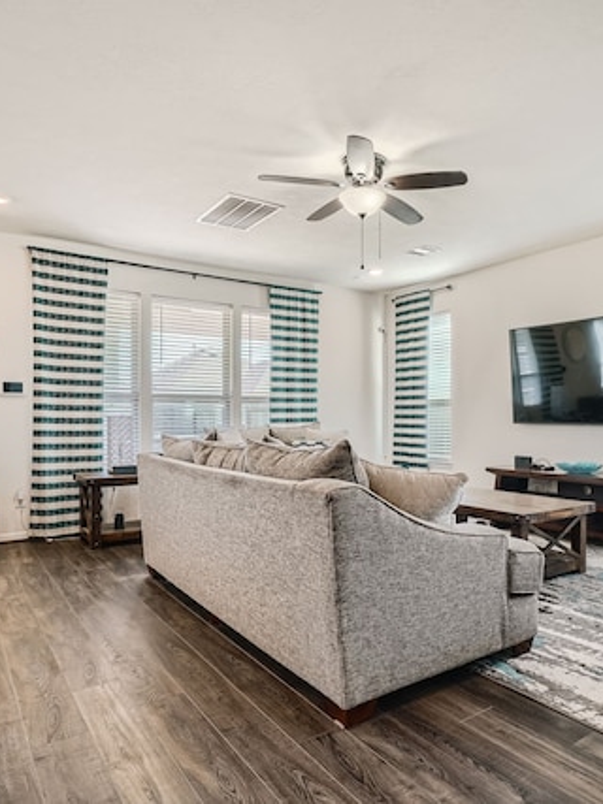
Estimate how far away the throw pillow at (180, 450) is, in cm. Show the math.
Endpoints: (160, 448), (194, 448)
Actual span ≈ 21.0 cm
Span in the image = 194 - 160 = 34 px
Focal length ≈ 560 px
Depth = focal length · actual span / span in the image = 560 · 21.0 / 34 = 345.9 cm
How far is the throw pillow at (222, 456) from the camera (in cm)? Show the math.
Endpoints: (194, 452), (244, 458)
Actual span ≈ 25.9 cm
Span in the image = √((244 - 194)² + (458 - 452)²) = 50 px
Depth = focal length · actual span / span in the image = 560 · 25.9 / 50 = 290.1 cm
